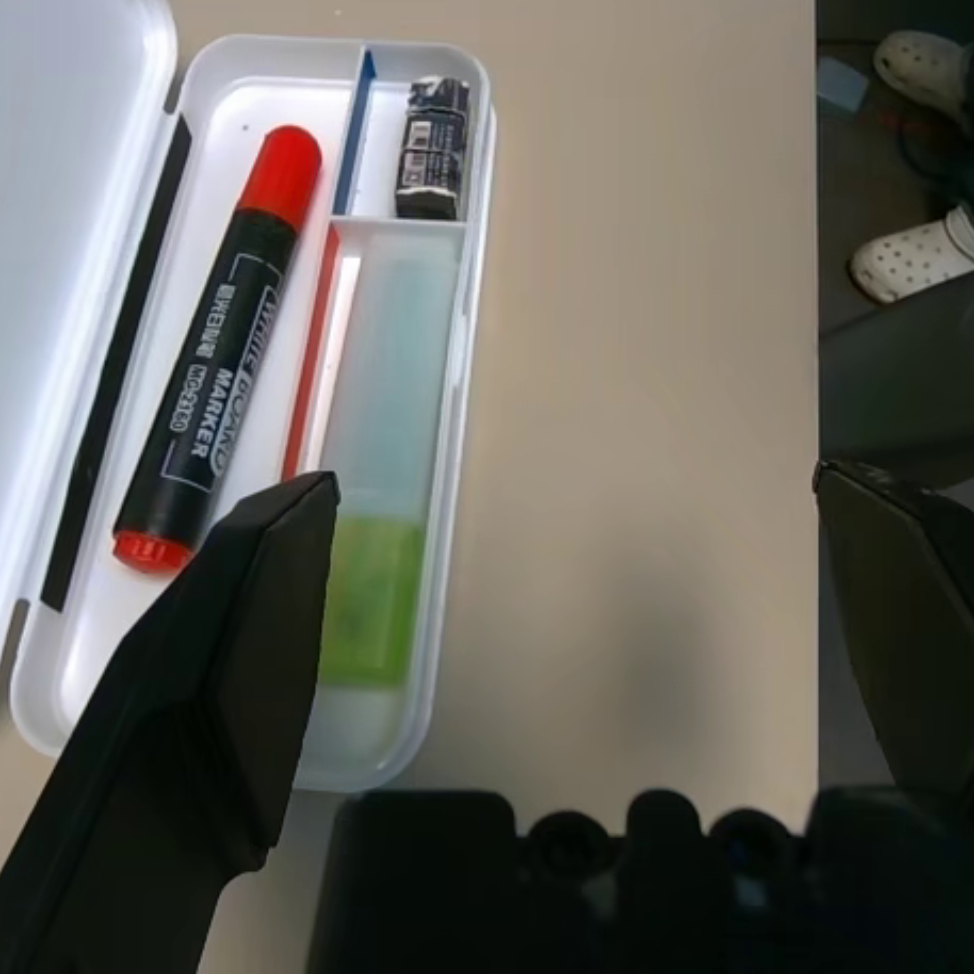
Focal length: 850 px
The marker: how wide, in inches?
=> ~0.7 in
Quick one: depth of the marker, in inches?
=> ~8.0 in
